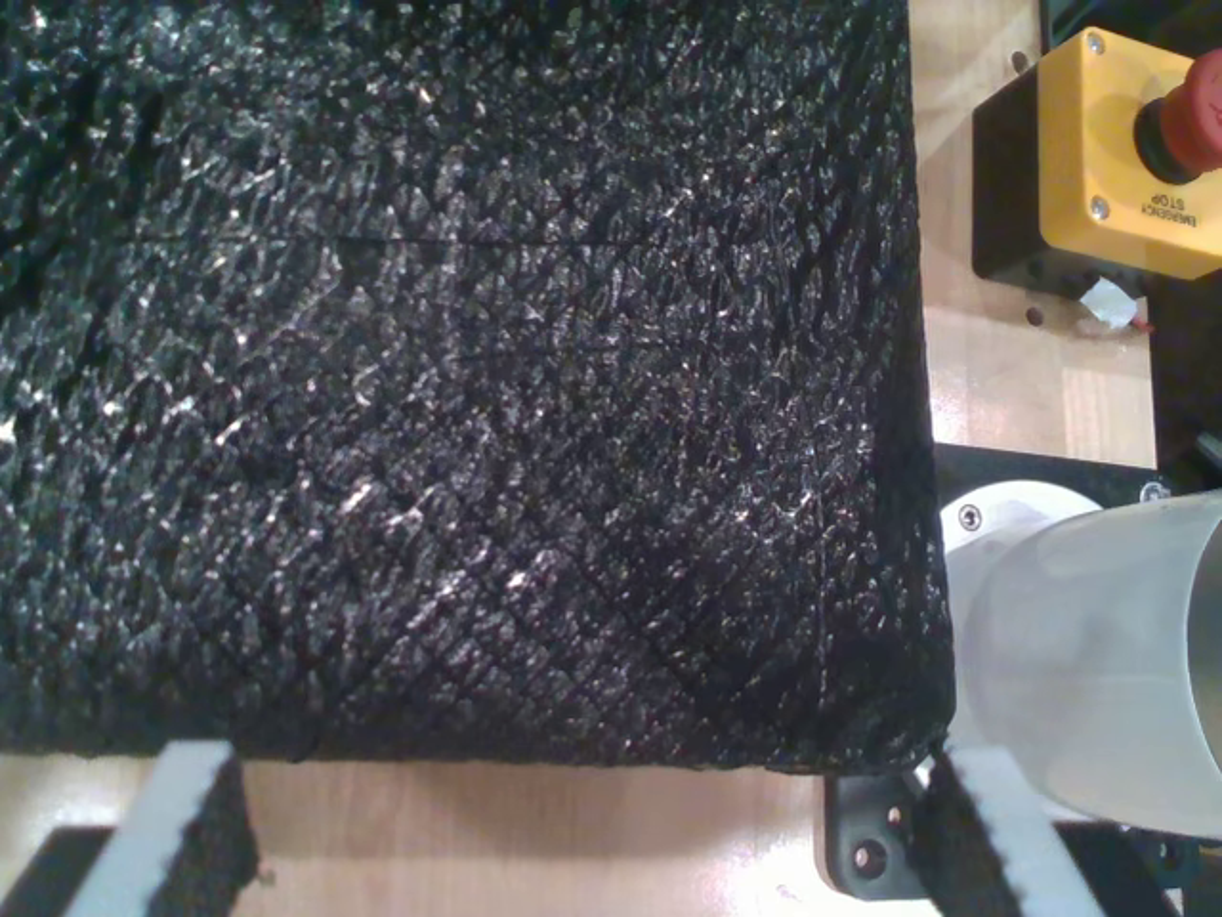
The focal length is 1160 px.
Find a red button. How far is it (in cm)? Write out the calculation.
Position in the image: (1190, 119)
Opposite edges: (1191, 69), (1191, 169)
Apparent size = 169 − 69 = 100 px
True size ≈ 3.0 cm
Depth = focal length × true size / apparent size = 1160 × 3.0 / 100 = 34.8 cm
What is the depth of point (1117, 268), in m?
0.40
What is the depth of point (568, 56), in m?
0.28
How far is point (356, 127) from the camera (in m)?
0.26
